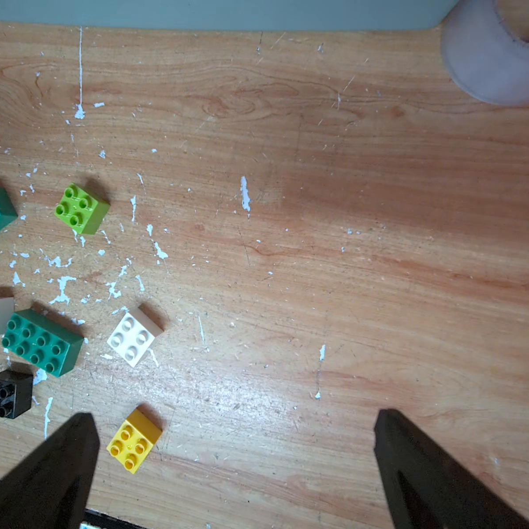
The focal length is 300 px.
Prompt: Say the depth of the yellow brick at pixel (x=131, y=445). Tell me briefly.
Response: The camera is 25.2 cm from the yellow brick at pixel (x=131, y=445).

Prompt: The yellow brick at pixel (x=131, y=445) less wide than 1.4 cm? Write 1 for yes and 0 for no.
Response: 0

